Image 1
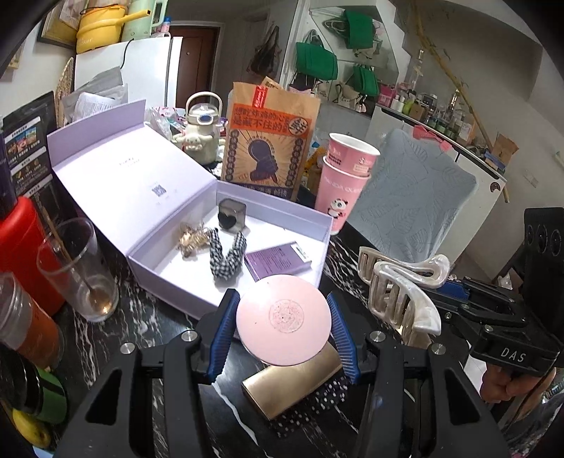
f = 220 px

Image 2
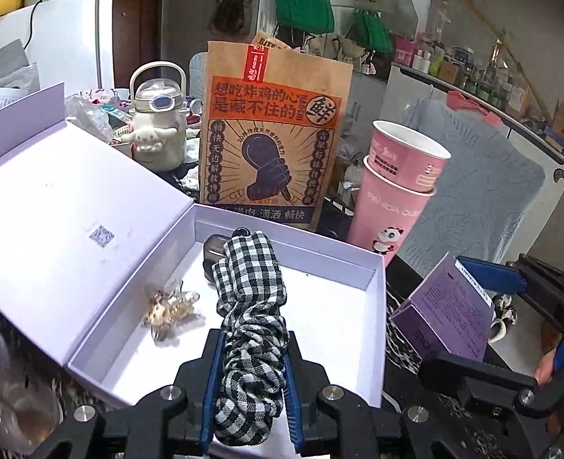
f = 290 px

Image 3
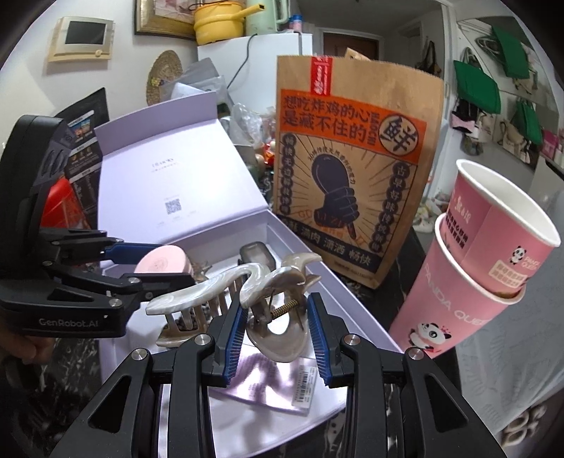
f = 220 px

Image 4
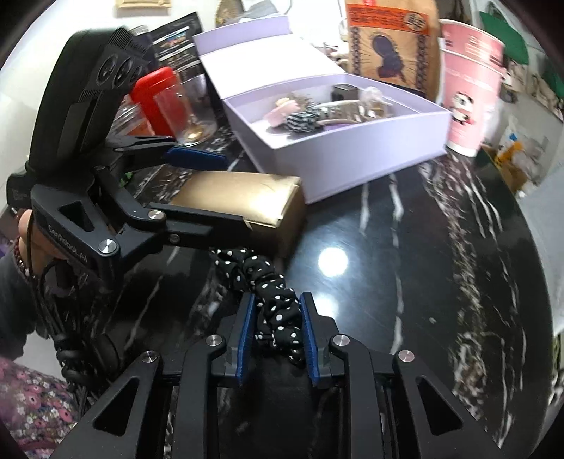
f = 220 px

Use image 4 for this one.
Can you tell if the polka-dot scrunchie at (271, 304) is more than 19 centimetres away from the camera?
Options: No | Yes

No

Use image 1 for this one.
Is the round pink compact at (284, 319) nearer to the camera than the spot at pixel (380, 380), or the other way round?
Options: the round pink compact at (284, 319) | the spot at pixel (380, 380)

the spot at pixel (380, 380)

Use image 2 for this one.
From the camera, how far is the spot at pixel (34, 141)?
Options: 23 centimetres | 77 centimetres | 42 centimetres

23 centimetres

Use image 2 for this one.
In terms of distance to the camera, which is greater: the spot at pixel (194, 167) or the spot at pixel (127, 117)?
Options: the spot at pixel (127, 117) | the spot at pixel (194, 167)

the spot at pixel (127, 117)

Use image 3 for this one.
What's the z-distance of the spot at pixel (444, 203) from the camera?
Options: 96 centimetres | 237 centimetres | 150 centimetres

150 centimetres

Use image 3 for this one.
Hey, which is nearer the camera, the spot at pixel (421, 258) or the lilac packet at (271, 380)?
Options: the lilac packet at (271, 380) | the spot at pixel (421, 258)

the lilac packet at (271, 380)

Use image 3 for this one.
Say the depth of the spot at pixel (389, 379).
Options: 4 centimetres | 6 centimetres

6 centimetres

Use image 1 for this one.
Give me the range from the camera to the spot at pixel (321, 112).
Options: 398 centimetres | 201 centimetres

201 centimetres

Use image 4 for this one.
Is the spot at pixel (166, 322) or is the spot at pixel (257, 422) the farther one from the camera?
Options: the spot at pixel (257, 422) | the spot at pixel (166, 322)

the spot at pixel (166, 322)

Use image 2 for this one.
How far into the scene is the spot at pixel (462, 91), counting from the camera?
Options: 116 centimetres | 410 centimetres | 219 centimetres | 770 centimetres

116 centimetres

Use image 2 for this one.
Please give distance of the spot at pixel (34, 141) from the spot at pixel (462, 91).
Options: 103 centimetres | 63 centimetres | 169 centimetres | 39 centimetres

169 centimetres

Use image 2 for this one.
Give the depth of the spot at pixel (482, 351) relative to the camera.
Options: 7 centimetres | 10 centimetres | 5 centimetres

10 centimetres

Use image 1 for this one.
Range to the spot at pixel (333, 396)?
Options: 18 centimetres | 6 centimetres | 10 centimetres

18 centimetres

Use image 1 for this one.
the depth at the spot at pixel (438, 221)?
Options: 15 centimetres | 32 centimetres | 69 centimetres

69 centimetres

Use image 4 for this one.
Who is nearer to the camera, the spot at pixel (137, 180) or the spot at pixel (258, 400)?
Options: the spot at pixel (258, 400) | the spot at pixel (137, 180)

the spot at pixel (258, 400)

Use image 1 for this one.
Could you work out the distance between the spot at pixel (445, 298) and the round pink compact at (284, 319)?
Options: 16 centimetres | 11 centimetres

11 centimetres

